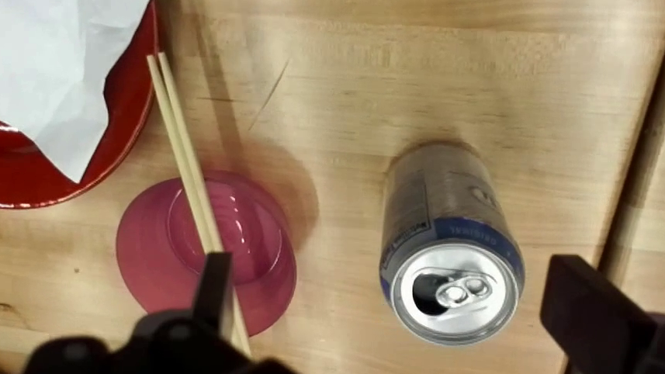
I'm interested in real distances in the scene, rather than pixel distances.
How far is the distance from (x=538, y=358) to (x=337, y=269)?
154 mm

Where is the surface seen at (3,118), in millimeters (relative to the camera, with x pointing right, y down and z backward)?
(-226, -47, -376)

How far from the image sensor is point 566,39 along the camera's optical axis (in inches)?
12.94

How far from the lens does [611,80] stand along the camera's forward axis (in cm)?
33.4

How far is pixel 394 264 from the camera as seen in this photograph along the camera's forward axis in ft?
0.85

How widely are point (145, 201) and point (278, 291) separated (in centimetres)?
10.5

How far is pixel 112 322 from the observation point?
436mm

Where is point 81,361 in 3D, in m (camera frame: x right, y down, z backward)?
(-0.045, 0.031, -0.097)

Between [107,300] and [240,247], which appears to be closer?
[240,247]

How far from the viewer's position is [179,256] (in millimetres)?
403

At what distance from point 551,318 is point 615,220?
0.24 m

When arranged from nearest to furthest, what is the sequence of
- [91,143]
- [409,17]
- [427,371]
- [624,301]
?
[624,301] → [409,17] → [91,143] → [427,371]

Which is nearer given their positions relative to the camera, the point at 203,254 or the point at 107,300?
the point at 203,254

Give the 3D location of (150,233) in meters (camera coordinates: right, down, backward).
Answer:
(-0.125, 0.032, -0.380)

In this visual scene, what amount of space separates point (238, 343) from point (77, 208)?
157 mm

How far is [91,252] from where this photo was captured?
1.357 ft

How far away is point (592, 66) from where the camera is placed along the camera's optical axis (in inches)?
13.09

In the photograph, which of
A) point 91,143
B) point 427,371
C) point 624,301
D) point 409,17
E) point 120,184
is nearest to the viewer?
point 624,301

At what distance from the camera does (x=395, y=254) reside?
261 millimetres

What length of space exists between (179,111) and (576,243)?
10.17 inches

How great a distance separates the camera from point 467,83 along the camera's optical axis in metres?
0.34

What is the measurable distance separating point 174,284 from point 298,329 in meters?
0.10

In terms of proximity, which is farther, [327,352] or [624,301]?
[327,352]
